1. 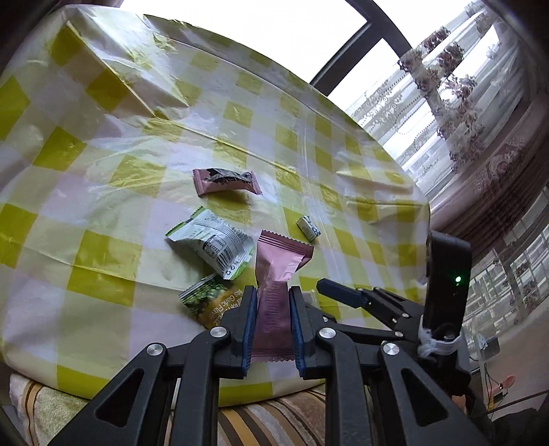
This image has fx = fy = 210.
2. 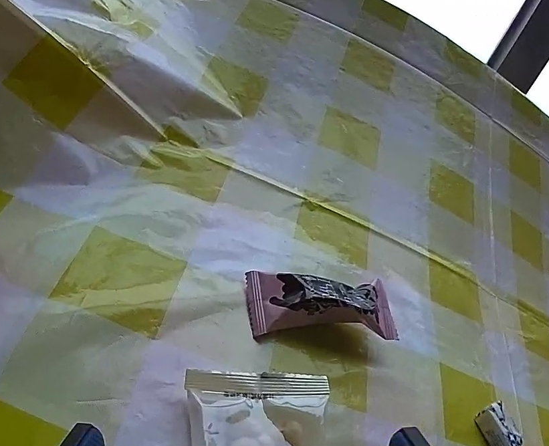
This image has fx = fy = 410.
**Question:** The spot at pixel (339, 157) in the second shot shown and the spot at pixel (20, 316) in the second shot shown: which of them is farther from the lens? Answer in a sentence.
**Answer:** The spot at pixel (339, 157) in the second shot shown is more distant.

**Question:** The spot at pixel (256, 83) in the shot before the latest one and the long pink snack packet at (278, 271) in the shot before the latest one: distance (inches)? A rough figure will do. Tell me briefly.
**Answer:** roughly 18 inches

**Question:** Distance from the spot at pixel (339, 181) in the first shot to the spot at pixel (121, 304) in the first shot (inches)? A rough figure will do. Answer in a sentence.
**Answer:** I'd say 19 inches.

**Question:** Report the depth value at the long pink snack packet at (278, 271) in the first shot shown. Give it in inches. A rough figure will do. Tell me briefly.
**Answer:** Maybe 5 inches.

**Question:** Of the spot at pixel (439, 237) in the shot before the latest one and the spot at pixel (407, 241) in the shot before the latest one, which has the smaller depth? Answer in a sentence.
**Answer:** The spot at pixel (439, 237) in the shot before the latest one is closer to the camera.

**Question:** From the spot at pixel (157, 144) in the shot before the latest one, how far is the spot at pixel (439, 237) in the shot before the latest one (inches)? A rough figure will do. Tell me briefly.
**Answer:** Best guess: 12 inches.

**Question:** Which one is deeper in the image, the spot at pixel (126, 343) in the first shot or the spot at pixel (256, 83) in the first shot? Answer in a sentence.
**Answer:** The spot at pixel (256, 83) in the first shot is further away.

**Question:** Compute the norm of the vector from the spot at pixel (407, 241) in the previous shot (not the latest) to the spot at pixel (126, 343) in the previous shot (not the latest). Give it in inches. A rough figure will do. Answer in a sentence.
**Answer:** I get 22 inches.

